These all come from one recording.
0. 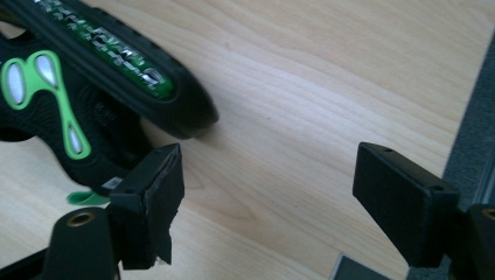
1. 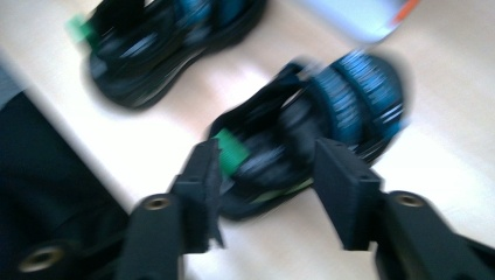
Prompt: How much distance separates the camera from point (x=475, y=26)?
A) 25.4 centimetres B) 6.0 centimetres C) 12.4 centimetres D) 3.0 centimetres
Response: A

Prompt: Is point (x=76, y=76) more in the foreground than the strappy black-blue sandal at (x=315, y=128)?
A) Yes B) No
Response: B

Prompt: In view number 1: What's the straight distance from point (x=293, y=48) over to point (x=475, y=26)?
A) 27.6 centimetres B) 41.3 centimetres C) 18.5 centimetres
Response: C

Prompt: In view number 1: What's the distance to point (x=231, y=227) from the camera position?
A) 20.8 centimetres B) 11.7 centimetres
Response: A

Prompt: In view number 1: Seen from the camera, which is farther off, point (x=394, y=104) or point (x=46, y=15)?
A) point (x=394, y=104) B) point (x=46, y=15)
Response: B

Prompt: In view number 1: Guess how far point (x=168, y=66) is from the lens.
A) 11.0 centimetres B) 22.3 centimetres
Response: B

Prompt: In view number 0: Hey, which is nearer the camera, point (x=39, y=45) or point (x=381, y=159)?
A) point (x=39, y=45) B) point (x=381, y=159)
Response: B

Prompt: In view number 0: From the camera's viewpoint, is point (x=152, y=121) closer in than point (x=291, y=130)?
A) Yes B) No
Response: A

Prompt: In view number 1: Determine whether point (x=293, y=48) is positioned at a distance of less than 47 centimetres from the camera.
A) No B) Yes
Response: B

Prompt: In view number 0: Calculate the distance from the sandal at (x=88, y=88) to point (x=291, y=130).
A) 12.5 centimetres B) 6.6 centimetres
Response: A

